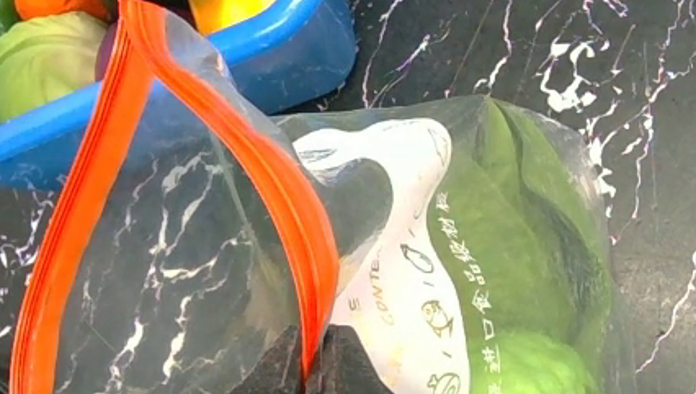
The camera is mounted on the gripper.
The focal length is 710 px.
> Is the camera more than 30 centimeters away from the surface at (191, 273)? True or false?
false
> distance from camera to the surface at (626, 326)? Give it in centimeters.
34.8 centimeters
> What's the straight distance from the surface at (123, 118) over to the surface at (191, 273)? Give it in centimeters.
4.7 centimeters
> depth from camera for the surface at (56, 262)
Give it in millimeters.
209 millimeters
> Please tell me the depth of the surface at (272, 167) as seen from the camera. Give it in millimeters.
142 millimeters
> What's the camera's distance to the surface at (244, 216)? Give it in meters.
0.191 meters
